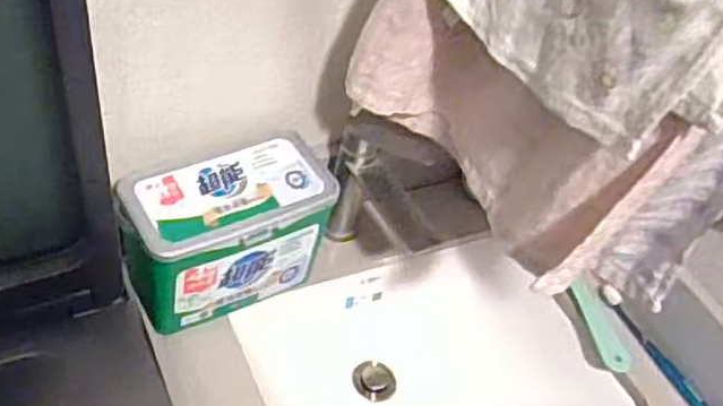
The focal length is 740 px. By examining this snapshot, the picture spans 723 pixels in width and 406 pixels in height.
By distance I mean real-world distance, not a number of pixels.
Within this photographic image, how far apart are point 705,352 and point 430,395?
31.6 centimetres

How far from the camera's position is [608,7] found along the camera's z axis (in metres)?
0.534

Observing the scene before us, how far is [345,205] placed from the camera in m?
0.941

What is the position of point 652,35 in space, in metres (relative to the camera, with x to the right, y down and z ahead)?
(0.174, -0.103, 0.507)

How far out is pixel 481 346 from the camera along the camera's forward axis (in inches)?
39.32

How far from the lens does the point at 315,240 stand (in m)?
0.836

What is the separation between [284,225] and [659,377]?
46.6cm

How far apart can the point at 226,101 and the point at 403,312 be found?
1.269 ft

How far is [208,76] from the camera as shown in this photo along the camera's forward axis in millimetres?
767

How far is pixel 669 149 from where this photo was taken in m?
0.549

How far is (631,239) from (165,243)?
1.394 feet

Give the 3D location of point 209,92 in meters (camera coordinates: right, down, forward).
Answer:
(-0.165, -0.118, 0.782)

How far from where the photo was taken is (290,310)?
3.317 ft

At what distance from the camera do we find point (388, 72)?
0.729 m

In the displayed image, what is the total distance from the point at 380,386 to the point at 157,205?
43.5 centimetres

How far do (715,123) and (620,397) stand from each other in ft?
1.632

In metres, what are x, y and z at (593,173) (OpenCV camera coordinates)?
(0.166, -0.021, 0.599)

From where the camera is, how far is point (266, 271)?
2.650ft
